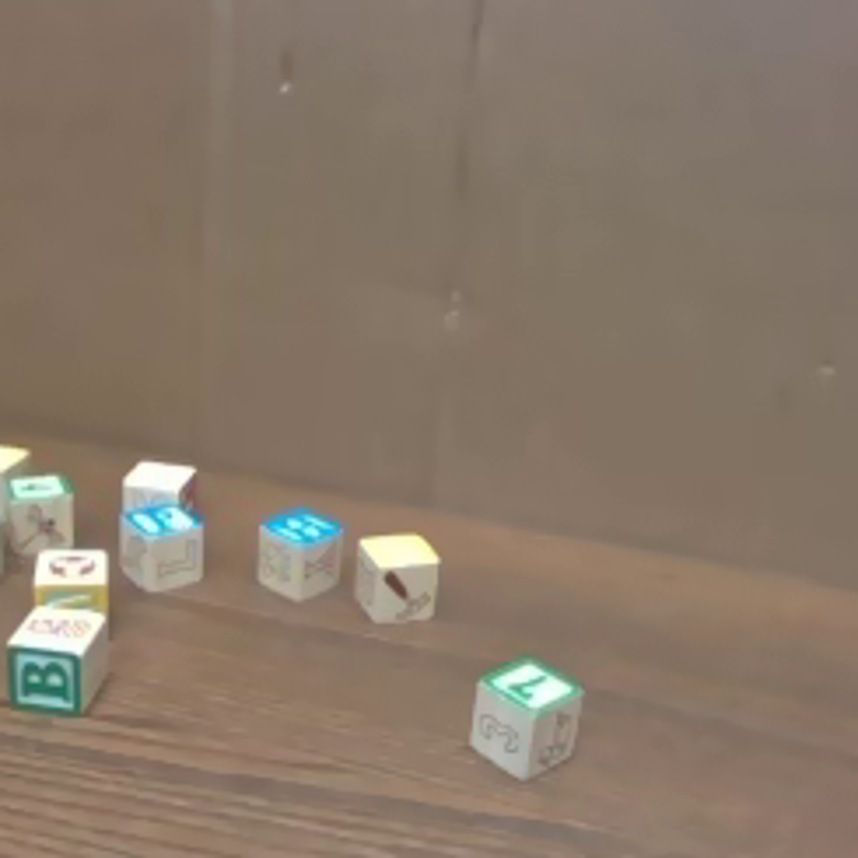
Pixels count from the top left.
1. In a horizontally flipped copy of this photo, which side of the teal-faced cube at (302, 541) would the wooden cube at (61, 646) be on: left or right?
right
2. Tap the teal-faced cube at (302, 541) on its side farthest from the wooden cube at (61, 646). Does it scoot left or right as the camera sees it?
left
